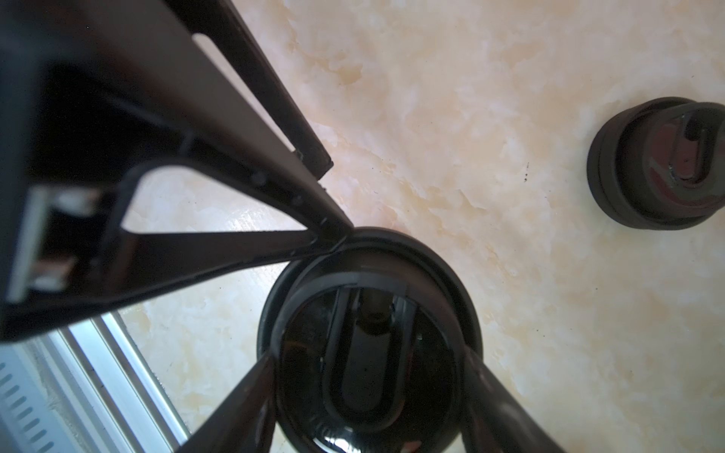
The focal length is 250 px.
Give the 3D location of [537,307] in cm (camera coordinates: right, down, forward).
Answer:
(13.5, 6.5, 19.8)

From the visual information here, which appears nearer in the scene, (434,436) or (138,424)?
(434,436)

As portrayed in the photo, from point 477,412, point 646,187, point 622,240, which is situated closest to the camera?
point 477,412

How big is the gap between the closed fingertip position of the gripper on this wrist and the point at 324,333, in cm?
1.9

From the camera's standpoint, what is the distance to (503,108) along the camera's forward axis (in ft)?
0.64

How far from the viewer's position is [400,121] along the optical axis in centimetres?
19.6

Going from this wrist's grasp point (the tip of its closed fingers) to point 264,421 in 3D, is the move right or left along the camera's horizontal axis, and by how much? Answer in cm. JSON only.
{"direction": "left", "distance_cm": 3.4}

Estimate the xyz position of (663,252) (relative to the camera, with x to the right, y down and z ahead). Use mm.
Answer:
(230, 25, 195)

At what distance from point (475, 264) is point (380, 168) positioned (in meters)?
0.10

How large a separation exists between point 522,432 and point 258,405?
75 millimetres

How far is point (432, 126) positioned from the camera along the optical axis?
0.641 ft

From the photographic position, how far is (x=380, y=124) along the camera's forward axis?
0.20 meters

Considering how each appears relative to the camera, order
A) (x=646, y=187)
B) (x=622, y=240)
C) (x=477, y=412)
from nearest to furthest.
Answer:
(x=477, y=412) → (x=646, y=187) → (x=622, y=240)

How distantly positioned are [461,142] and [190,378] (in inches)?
11.05

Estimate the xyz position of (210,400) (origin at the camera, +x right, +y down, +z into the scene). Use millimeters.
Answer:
(-127, 140, 208)

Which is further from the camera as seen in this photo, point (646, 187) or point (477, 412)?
point (646, 187)

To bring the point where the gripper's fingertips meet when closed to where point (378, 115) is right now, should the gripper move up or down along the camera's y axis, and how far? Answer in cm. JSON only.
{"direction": "up", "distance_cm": 12.5}

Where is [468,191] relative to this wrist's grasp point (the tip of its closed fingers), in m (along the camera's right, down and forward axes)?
(0.080, -0.070, 0.101)

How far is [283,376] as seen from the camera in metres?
0.09

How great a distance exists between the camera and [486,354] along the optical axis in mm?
201

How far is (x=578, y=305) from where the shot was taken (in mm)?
198

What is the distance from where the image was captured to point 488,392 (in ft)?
0.25

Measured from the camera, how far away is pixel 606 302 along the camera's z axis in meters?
0.20

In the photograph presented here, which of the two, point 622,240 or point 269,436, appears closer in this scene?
point 269,436

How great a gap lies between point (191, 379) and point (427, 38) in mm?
316

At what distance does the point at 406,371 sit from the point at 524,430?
4.0cm

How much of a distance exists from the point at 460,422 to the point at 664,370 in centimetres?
23.0
